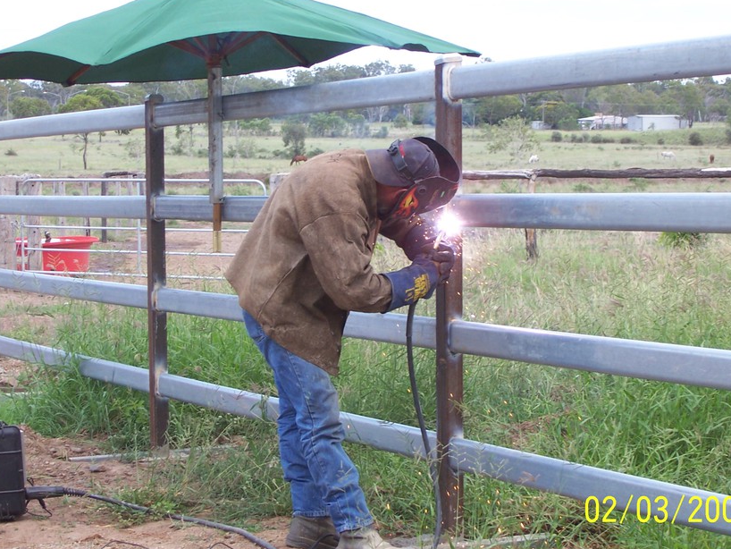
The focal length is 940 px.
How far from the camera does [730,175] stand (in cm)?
938

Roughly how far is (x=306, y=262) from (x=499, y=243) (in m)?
9.14

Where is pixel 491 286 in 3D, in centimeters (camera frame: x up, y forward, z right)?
(-9, 673, 90)

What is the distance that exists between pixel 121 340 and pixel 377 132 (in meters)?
45.7

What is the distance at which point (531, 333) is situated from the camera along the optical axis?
11.0 ft

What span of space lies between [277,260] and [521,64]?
115 cm

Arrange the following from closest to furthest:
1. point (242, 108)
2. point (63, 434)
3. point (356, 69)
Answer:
point (242, 108) → point (63, 434) → point (356, 69)

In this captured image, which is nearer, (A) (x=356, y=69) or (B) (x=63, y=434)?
(B) (x=63, y=434)

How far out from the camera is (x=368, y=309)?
11.2ft

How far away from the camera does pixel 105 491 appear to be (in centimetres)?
453

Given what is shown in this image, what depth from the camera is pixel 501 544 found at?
10.8 feet

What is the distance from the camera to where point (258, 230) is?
149 inches

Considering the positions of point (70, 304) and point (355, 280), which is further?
point (70, 304)

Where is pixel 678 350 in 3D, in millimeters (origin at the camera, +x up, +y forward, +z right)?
(-243, 2960, 996)

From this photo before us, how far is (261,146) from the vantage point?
63.4 metres

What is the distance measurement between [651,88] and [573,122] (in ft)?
20.6

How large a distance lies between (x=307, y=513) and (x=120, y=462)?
5.68 feet

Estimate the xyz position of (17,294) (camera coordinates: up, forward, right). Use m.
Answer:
(-0.27, 12.67, -4.68)

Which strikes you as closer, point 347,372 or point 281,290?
point 281,290

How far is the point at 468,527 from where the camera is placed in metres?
3.60

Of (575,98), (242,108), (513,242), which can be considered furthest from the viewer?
(575,98)

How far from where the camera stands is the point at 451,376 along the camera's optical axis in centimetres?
364

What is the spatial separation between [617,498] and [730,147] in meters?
57.9
